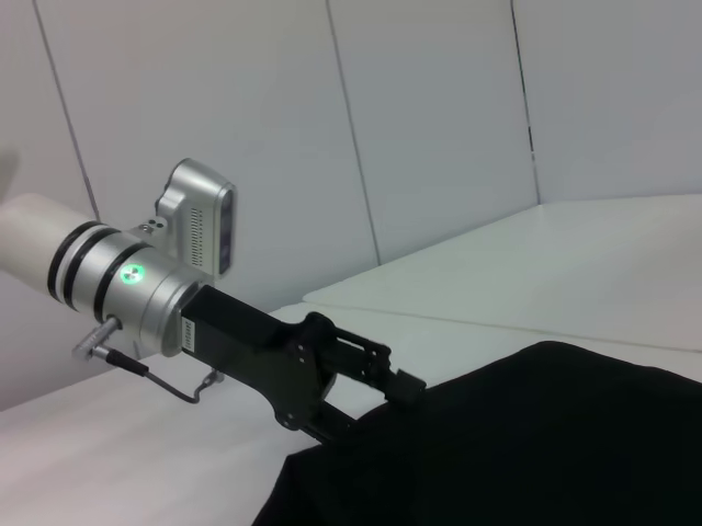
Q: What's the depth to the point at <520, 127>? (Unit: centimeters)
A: Approx. 119.3 centimeters.
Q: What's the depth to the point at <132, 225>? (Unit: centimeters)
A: Approx. 84.4 centimeters.
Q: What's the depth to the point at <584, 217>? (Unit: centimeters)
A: Approx. 106.2 centimeters.
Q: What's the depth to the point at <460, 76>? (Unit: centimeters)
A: Approx. 111.1 centimeters.
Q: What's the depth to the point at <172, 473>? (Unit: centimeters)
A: Approx. 47.1 centimeters.
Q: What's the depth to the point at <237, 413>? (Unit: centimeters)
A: Approx. 55.7 centimeters.
